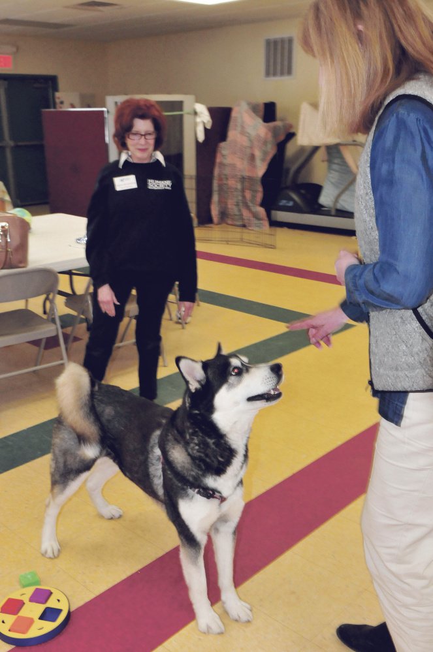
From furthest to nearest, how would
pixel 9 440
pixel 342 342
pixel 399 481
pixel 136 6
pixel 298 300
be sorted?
pixel 136 6, pixel 298 300, pixel 342 342, pixel 9 440, pixel 399 481

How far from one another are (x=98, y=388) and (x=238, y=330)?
254 cm

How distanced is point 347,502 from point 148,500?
0.86 m

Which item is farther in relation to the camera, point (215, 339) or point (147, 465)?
point (215, 339)

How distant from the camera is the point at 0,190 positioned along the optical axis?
4.95m

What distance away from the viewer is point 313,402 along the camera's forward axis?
3453 millimetres

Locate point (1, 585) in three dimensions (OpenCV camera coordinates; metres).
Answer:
(-0.75, 0.91, 2.07)

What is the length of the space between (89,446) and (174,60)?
1074cm

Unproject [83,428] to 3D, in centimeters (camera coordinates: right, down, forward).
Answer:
(-47, 36, 207)

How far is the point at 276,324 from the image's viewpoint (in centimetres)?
476

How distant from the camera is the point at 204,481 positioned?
175cm

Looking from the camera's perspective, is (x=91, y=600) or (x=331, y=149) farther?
(x=331, y=149)

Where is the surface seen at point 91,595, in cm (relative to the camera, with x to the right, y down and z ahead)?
(-43, 92, 203)

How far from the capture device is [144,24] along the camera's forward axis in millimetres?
10125

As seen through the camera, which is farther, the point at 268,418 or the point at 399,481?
the point at 268,418

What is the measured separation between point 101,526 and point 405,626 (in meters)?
1.36

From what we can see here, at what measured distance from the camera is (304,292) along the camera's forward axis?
5.64 meters

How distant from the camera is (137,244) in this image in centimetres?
284

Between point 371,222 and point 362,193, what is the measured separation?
0.20ft

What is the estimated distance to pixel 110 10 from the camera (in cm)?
873

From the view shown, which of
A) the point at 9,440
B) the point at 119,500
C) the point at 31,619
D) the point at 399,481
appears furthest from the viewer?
the point at 9,440

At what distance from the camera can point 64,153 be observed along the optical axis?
9.17m

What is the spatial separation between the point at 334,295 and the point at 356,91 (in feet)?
14.8
